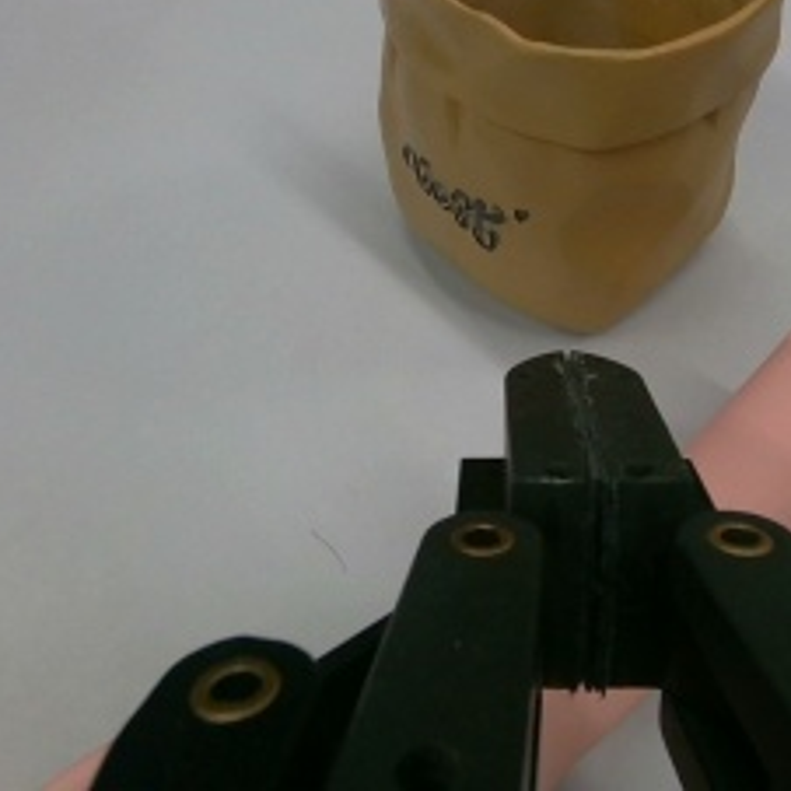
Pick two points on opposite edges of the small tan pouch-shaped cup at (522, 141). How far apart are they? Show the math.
Physical size ~ 7.6 cm
Edges: (383, 141), (736, 141)
Size in pixels = 736 - 383 = 353 px
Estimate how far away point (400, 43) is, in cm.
14.3
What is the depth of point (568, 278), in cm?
16.2
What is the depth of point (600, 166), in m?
0.138
